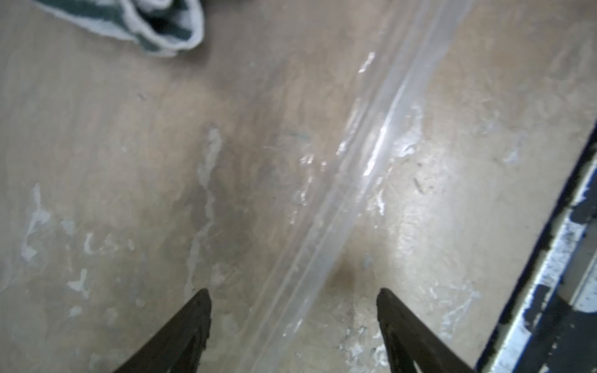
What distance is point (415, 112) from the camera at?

Approximately 4.5 inches

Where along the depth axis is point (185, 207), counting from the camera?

Approximately 5.6 inches

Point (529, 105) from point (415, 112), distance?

Approximately 2.1 inches

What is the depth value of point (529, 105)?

Approximately 4.2 inches

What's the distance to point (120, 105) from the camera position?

Approximately 5.9 inches

